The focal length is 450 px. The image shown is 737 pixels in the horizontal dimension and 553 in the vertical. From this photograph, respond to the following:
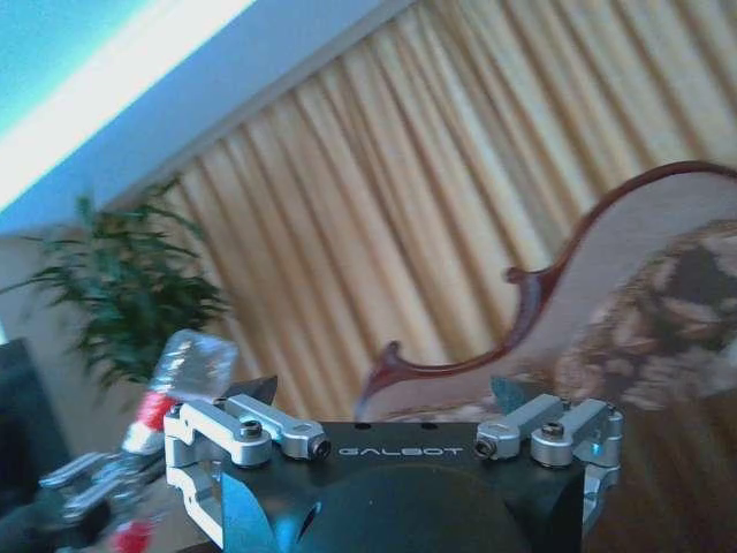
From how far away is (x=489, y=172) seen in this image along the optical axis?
2.162 m

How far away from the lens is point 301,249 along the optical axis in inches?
100.71

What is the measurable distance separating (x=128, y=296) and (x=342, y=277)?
1059mm

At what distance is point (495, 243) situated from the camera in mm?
2201

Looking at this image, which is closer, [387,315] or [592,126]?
[592,126]

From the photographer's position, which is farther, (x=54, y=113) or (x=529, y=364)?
(x=54, y=113)

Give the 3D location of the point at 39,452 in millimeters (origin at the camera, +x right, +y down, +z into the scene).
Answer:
(-1495, 801, 2065)

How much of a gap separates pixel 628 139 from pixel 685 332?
1125 millimetres

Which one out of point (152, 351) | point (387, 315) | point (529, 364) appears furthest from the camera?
point (387, 315)

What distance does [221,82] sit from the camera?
2060mm

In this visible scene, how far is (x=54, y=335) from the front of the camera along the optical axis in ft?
8.067

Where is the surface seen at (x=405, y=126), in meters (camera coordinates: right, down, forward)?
(0.219, -0.785, 2.311)

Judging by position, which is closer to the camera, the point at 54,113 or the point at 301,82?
the point at 54,113

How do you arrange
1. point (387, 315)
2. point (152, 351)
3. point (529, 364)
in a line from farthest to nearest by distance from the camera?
point (387, 315), point (152, 351), point (529, 364)

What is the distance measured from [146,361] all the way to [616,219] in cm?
198.3

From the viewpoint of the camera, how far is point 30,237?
262.1 centimetres

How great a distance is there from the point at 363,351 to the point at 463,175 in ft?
3.516

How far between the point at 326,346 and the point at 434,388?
0.950 m

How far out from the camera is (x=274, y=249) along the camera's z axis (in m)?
2.612

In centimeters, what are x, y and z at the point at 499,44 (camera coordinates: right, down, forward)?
(65.2, -112.6, 214.5)

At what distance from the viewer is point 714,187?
1.420 m

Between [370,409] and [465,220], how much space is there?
103.5 centimetres

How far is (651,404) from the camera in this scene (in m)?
1.232
